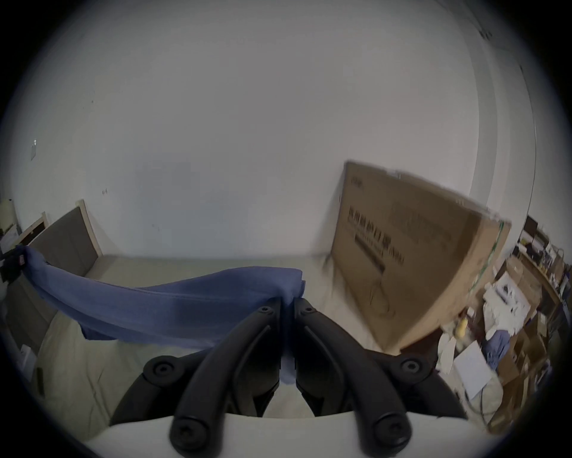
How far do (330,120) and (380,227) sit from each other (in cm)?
47.4

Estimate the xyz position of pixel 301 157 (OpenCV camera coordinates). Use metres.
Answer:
(0.067, -0.300, 0.663)

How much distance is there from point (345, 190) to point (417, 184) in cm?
40.7

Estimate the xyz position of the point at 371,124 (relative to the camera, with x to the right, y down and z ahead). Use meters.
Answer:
(0.390, -0.480, 0.614)

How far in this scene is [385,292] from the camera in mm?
443

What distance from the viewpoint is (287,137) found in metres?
0.616

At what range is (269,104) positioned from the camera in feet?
1.773

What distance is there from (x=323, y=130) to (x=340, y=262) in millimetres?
601

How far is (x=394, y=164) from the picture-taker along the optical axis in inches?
28.26

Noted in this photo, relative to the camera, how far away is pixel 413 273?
341 millimetres

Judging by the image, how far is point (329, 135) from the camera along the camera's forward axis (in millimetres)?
630

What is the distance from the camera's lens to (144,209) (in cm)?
64.3

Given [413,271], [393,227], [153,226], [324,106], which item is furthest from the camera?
[153,226]

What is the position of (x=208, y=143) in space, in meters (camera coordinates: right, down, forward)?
(-0.310, -0.342, 0.578)

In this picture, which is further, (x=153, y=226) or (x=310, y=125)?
(x=153, y=226)

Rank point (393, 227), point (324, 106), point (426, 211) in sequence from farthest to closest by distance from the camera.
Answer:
point (324, 106) → point (393, 227) → point (426, 211)

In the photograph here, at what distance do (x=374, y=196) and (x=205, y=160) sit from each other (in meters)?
0.656

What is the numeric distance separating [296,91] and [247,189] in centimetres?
46.0

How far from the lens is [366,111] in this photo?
0.583m

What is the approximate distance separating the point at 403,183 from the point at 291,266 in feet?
1.894

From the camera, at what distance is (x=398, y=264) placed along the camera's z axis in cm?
40.1

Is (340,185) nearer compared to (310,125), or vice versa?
(310,125)

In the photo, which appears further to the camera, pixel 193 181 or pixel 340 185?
pixel 340 185
